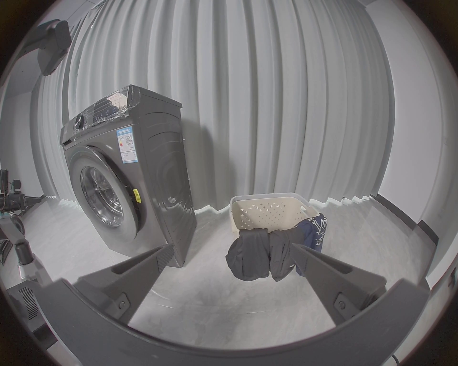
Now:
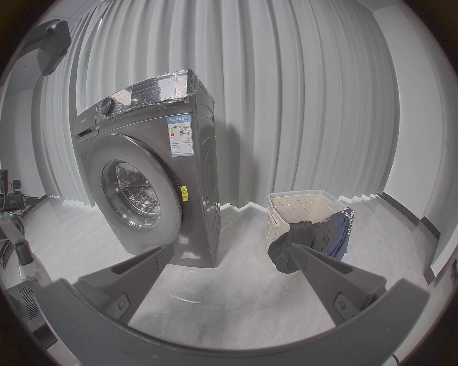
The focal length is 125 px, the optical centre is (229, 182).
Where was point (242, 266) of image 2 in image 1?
[209, 268]
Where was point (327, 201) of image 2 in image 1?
[301, 205]
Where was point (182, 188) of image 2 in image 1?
[135, 191]
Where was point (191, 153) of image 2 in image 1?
[136, 160]
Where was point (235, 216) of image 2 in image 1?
[213, 218]
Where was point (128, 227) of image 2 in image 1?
[105, 225]
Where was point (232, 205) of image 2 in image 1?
[211, 207]
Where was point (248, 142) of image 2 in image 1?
[222, 143]
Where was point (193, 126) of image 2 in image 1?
[136, 136]
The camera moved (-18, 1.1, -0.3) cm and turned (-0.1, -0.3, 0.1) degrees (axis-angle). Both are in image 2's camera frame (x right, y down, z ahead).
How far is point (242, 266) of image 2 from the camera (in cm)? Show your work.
In image 1: (209, 268)
Lens distortion: too large to triangulate
Depth ≈ 59.9 cm
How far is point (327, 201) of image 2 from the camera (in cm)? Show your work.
In image 1: (301, 205)
Lens distortion: too large to triangulate
Depth ≈ 58.5 cm
